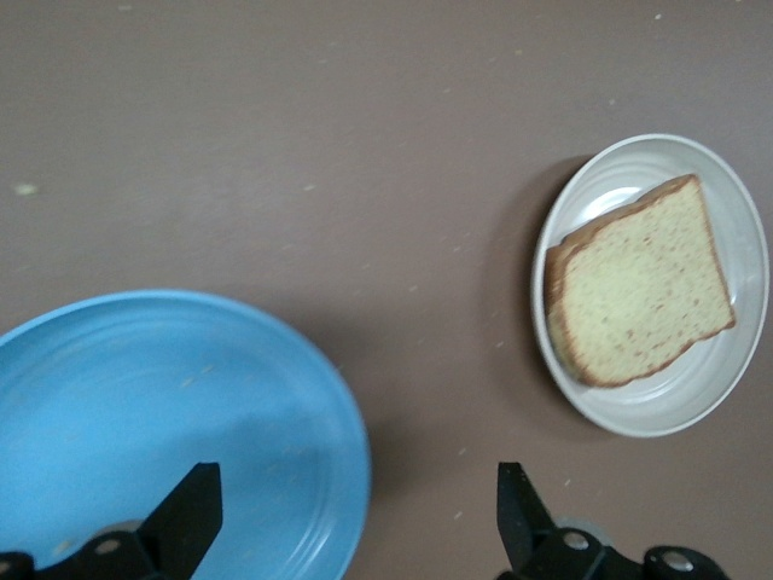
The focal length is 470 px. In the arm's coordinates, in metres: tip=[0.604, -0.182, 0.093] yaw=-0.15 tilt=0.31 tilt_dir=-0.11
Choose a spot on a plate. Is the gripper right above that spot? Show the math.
Plate: at (661, 404)
Where the gripper would land: (321, 404)
Error right in the image ~ 0.237 m
Error up in the image ~ -0.029 m
Image right, in the arm's axes = (cos(yaw), sin(yaw)) = (cos(-0.15), sin(-0.15)) = (0.989, -0.149)
Image up, in the arm's axes = (-sin(yaw), cos(yaw)) = (0.149, 0.989)
Move = error right * image right + error up * image up = 0.237 * (0.989, -0.149) + (-0.029) * (0.149, 0.989) = (0.230, -0.064) m
Goal = tip + move = (0.604, -0.182) + (0.230, -0.064) = (0.834, -0.246) m
Distance to move = sqrt(0.230**2 + (-0.064)**2) = 0.239 m
Lined up (within 0.02 m)? 0.239 >= 0.02, so no
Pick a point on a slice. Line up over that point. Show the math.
Slice: at (634, 280)
Where the gripper would land: (321, 404)
Error right in the image ~ 0.213 m
Error up in the image ~ 0.057 m
Image right, in the arm's axes = (cos(yaw), sin(yaw)) = (cos(-0.15), sin(-0.15)) = (0.989, -0.149)
Image up, in the arm's axes = (-sin(yaw), cos(yaw)) = (0.149, 0.989)
Move = error right * image right + error up * image up = 0.213 * (0.989, -0.149) + 0.057 * (0.149, 0.989) = (0.219, 0.025) m
Goal = tip + move = (0.604, -0.182) + (0.219, 0.025) = (0.823, -0.157) m
Distance to move = sqrt(0.219**2 + 0.025**2) = 0.220 m
Lined up already (within 0.02 m)? 0.220 >= 0.02, so no
